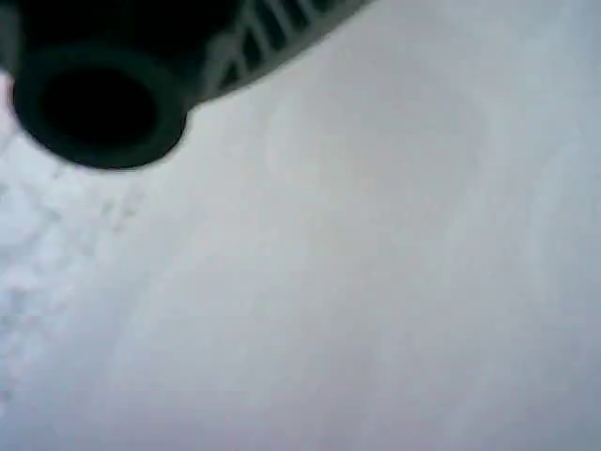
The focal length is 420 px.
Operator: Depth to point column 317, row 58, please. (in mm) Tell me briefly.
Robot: That's 198 millimeters.
